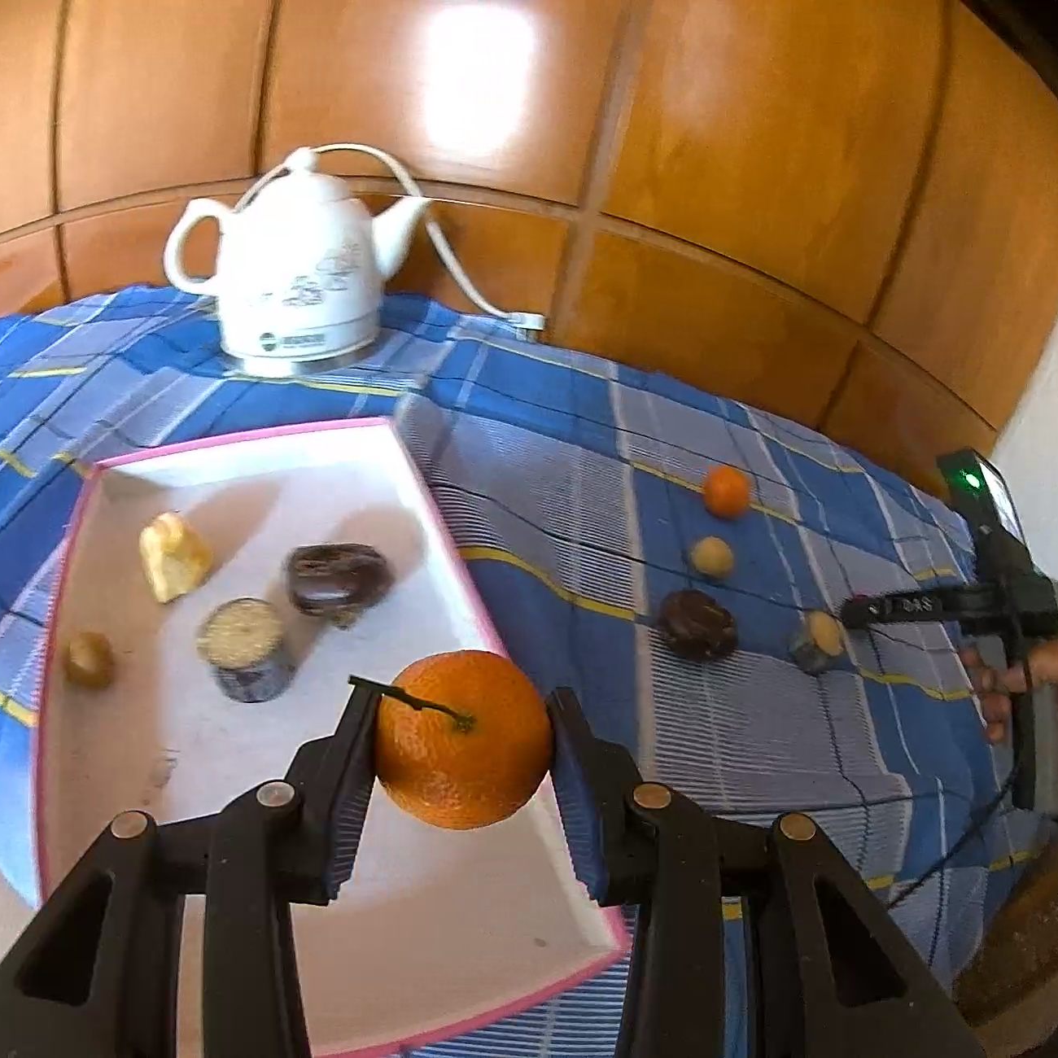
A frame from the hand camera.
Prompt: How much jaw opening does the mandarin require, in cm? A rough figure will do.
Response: 4

